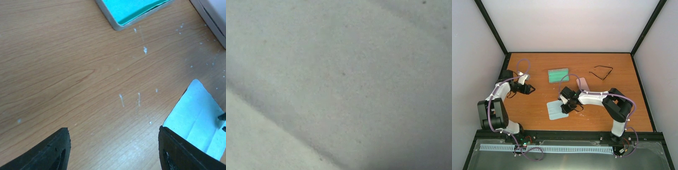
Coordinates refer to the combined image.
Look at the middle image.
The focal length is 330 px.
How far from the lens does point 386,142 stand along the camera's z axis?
0.09 m

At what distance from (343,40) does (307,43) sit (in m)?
0.01

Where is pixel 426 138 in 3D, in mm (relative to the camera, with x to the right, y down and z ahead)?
(24, 15, 88)

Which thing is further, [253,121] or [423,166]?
[253,121]

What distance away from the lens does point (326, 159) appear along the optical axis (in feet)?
0.34

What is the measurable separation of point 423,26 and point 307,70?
38 millimetres

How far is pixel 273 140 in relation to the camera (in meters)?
0.11

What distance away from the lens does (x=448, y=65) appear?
0.269 ft

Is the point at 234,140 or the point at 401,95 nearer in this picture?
the point at 401,95

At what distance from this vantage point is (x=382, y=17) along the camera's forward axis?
8.8 centimetres

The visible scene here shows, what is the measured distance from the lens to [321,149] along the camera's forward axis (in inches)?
4.15

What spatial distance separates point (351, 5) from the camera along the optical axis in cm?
9.2

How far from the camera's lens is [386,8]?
0.285ft

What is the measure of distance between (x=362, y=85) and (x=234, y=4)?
5.1 centimetres

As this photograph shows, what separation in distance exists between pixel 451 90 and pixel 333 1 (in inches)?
1.62

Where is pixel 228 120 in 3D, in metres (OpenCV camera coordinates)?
(-0.039, 0.013, 0.122)
